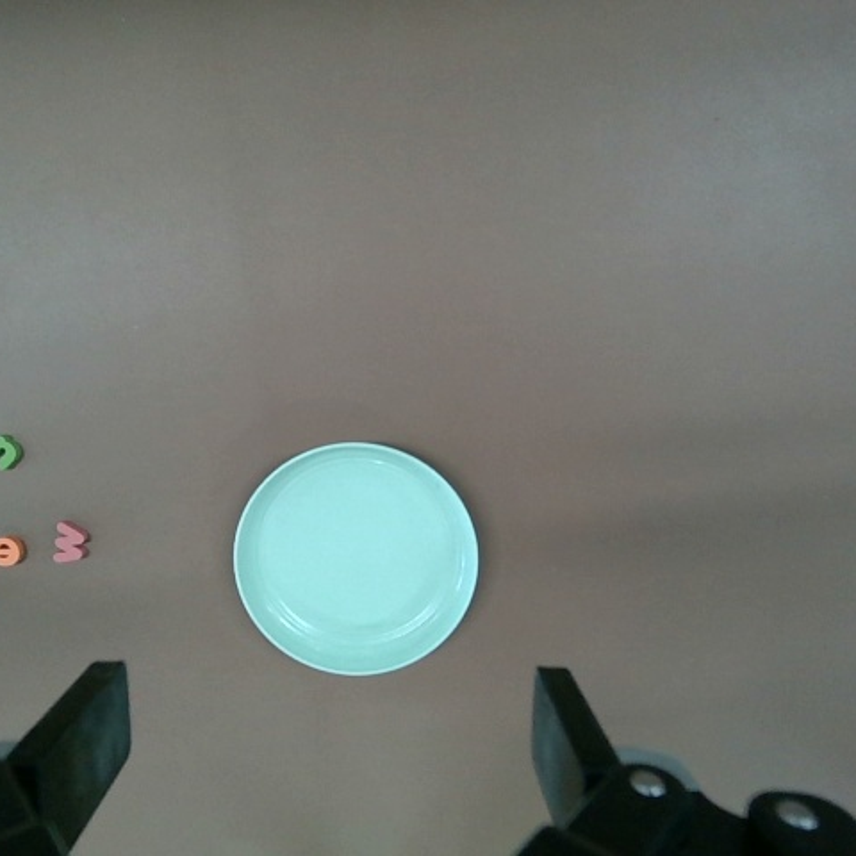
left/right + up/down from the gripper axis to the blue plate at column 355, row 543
0.8 centimetres to the left and 8.1 centimetres down

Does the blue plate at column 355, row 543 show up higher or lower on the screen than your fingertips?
higher

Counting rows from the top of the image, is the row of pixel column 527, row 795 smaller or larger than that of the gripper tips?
larger

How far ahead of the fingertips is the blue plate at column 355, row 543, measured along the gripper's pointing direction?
about 40.4 centimetres

